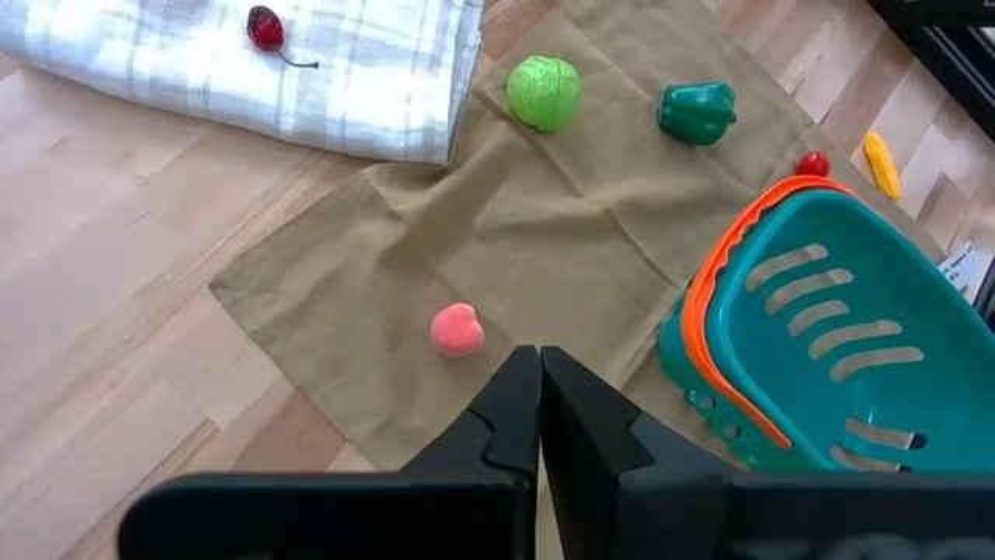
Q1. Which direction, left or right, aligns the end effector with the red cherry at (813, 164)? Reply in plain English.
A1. For alignment with the red cherry at (813, 164), the direction of travel is right.

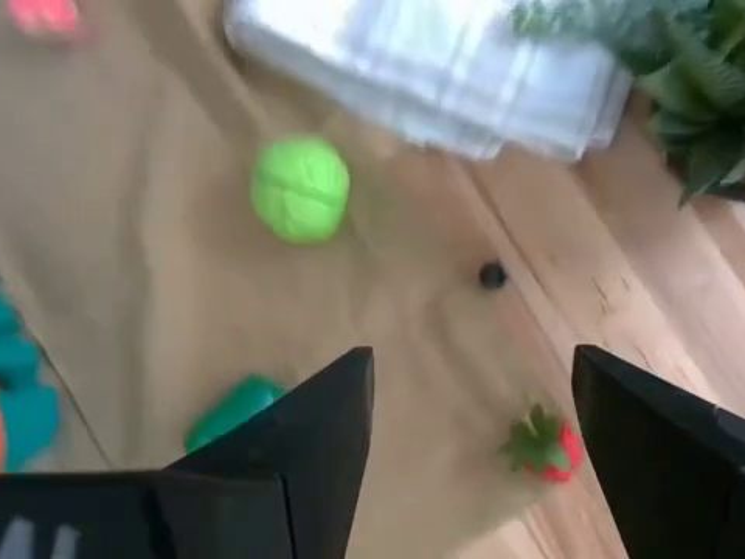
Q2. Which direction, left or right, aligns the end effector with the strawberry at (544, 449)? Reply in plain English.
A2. For alignment with the strawberry at (544, 449), the direction of travel is right.

